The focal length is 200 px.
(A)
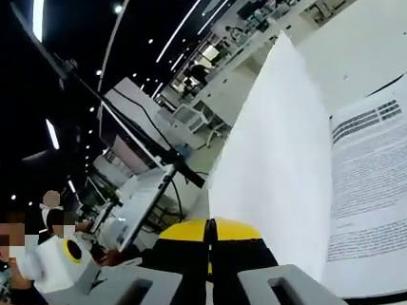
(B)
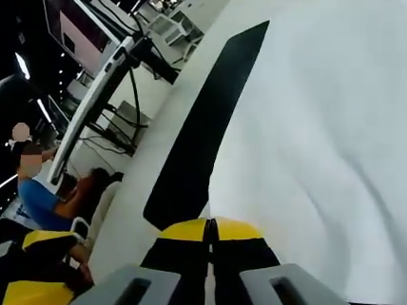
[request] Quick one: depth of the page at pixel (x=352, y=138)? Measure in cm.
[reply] 9 centimetres
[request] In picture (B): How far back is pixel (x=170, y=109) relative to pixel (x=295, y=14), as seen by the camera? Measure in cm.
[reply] 14 centimetres
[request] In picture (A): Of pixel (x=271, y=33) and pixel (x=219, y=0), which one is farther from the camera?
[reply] Pixel (x=219, y=0)
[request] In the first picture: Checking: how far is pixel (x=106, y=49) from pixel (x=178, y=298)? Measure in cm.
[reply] 390 centimetres
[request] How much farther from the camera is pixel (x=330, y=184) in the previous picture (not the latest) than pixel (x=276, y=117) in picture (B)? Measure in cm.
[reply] 8 centimetres
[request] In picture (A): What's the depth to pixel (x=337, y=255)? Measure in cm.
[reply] 16 centimetres
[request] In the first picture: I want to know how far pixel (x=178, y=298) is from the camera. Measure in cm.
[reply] 5 centimetres
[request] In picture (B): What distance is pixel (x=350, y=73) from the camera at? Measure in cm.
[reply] 11 centimetres
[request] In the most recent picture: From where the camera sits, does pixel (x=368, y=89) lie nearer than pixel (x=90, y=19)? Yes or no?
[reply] Yes
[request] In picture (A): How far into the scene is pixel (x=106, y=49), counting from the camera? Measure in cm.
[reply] 298 centimetres
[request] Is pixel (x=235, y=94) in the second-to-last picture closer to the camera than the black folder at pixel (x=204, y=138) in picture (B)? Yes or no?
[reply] No
